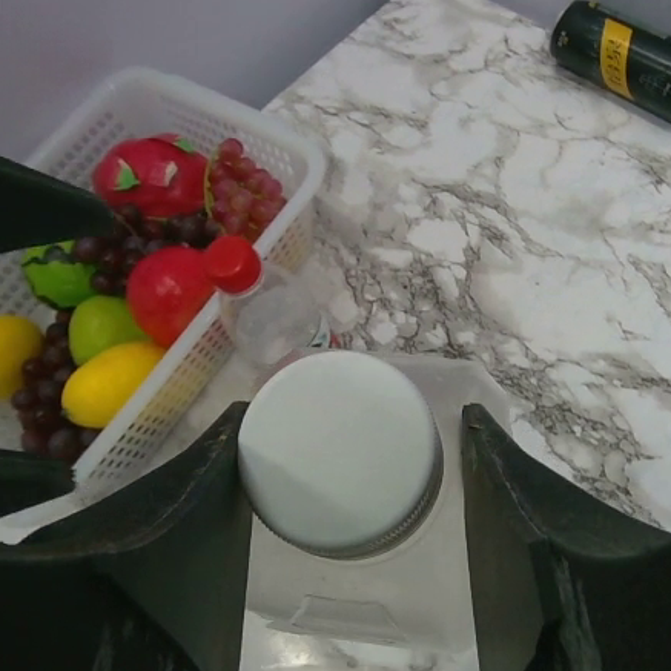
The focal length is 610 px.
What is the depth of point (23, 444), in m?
0.459
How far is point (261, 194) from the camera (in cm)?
48.6
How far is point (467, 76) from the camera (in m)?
0.601
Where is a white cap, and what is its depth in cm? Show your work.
Location: (338, 441)
Edge pixels: (299, 359), (378, 544)
Size in the image = √((378 − 299)² + (544 − 359)²) = 201 px
Real size ≈ 3.9 cm
Distance = focal length × real size ÷ size in the image = 610 × 3.9 ÷ 201 = 11.8 cm
